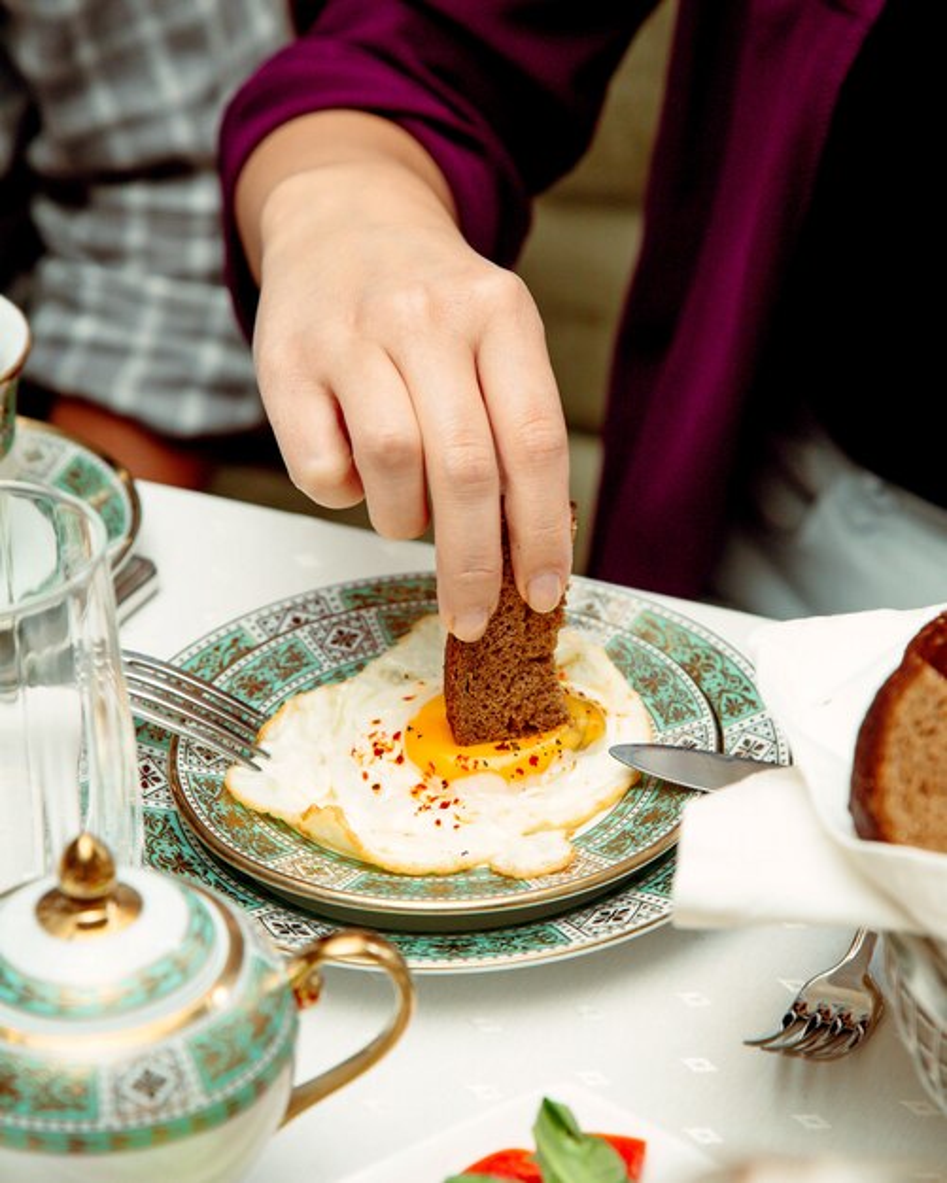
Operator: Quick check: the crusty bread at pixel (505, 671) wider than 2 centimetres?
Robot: Yep.
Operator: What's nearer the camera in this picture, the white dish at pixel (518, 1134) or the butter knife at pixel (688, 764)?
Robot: The white dish.
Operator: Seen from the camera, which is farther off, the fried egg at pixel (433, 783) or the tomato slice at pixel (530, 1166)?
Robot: The fried egg.
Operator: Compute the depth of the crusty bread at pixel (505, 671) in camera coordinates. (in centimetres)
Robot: 80.8 centimetres.
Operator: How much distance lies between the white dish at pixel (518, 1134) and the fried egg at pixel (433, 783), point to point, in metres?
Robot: 0.164 metres.
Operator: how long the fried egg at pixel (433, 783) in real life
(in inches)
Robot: 5.3 inches.
